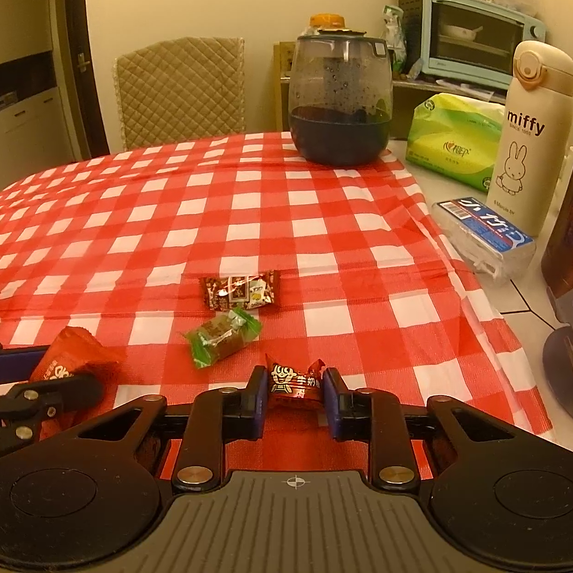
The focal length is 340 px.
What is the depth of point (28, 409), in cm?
10.2
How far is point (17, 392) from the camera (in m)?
0.106
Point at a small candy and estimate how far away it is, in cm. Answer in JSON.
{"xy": [292, 389], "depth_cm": 13.1}
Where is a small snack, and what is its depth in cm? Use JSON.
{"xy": [220, 337], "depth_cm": 18.1}
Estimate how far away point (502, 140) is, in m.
0.256
